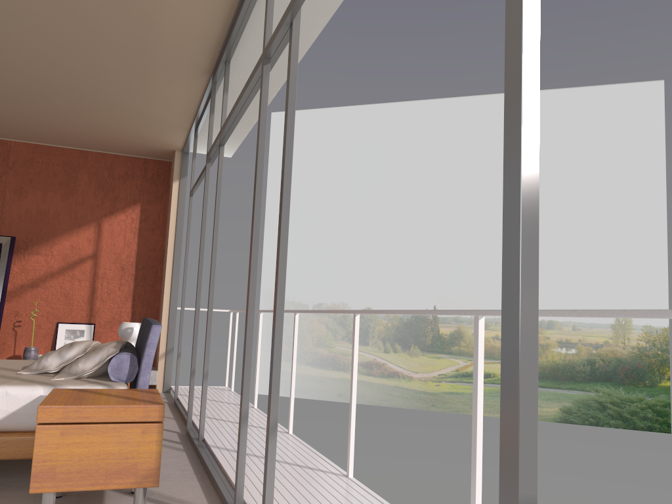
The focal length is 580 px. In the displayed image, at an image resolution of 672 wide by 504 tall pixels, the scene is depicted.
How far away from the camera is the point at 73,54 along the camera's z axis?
4.95 m

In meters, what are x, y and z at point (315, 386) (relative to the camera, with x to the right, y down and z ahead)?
(-0.84, 5.64, 24.45)

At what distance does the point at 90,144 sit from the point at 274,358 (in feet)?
20.4

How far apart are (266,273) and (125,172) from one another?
18.0 m

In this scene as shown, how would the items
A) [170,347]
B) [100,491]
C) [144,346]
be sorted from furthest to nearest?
[170,347] → [144,346] → [100,491]

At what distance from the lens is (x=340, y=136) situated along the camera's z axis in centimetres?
2550

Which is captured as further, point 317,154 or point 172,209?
point 317,154

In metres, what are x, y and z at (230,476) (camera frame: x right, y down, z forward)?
(-0.62, 1.32, 3.43)

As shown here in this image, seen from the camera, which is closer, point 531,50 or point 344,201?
point 531,50

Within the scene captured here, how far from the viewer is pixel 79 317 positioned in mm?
7667

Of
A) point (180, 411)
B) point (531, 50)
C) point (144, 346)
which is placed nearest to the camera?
point (531, 50)

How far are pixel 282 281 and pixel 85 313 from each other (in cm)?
603

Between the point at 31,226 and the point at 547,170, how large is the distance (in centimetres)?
1938

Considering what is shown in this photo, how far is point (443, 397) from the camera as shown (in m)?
22.7

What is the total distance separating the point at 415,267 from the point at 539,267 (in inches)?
188

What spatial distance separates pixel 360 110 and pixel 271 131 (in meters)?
4.30

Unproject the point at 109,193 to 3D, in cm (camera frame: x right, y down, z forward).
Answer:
(-308, -79, 794)

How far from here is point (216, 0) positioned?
157 inches

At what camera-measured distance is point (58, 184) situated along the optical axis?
773 cm

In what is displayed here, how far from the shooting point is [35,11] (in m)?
4.27

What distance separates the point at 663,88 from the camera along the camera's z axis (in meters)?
21.4

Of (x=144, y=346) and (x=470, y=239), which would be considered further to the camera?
(x=470, y=239)

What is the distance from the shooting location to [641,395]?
67.0 ft
